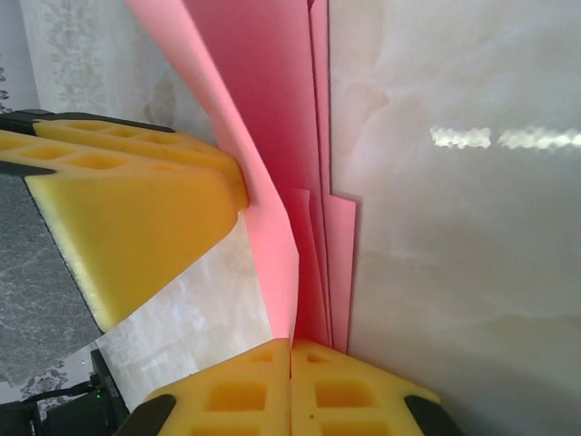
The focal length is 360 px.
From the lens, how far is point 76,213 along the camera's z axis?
6.4 cm

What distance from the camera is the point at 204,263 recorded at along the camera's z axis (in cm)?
14.1

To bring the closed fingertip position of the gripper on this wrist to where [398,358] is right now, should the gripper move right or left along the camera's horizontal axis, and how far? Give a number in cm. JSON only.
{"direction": "right", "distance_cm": 2.1}

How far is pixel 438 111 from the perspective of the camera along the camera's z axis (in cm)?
5.7

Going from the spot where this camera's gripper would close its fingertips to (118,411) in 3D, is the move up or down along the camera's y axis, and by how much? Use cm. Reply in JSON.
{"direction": "down", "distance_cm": 17.5}

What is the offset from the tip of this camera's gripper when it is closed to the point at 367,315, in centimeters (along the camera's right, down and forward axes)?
(1.6, -1.5, -1.6)

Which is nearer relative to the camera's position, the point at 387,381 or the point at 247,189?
the point at 387,381

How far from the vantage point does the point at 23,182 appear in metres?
0.061

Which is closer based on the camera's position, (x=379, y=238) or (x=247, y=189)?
(x=379, y=238)

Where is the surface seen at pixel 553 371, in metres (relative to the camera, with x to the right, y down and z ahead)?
(0.038, 0.021, 0.051)

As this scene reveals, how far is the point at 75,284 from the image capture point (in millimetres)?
64

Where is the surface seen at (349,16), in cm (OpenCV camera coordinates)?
(1.1, -3.9, 6.7)

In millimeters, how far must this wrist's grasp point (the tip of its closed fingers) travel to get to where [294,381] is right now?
25

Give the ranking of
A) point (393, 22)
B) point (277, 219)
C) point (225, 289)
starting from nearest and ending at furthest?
point (393, 22), point (277, 219), point (225, 289)

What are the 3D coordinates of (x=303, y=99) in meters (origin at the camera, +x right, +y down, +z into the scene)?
(0.003, -0.026, 0.075)

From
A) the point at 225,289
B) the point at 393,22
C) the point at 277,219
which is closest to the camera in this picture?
the point at 393,22

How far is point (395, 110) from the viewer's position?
6.3 cm

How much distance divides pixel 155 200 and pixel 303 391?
1.88 inches

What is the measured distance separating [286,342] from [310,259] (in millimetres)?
22

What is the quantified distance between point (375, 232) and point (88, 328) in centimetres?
5.8

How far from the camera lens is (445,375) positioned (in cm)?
6.4

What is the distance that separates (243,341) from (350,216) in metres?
0.073

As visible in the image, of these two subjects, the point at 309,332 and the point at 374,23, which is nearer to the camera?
the point at 374,23

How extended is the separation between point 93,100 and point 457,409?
0.267 meters

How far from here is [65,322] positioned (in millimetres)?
65

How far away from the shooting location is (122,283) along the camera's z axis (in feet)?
0.230

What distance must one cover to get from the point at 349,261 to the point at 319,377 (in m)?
0.024
